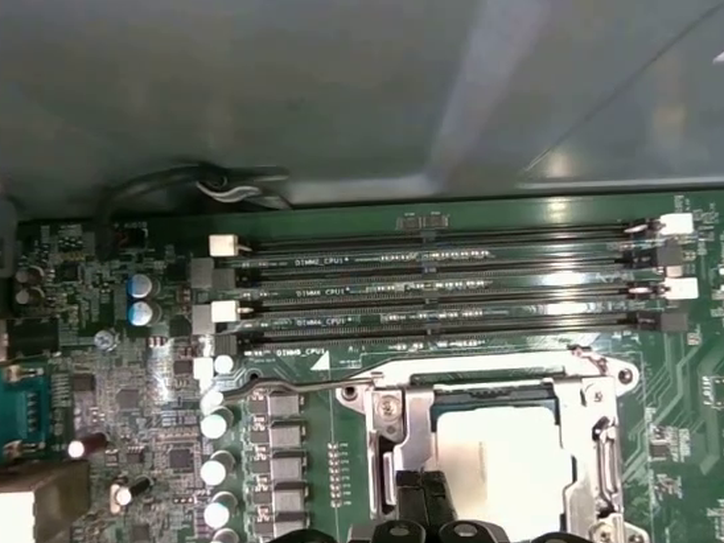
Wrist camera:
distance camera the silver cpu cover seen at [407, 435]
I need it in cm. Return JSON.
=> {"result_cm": 17}
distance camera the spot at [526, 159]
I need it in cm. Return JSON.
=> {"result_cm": 14}
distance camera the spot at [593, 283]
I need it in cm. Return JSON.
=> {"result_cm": 17}
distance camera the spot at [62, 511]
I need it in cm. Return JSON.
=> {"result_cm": 16}
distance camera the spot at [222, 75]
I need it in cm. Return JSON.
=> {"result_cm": 9}
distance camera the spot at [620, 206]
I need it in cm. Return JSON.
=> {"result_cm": 17}
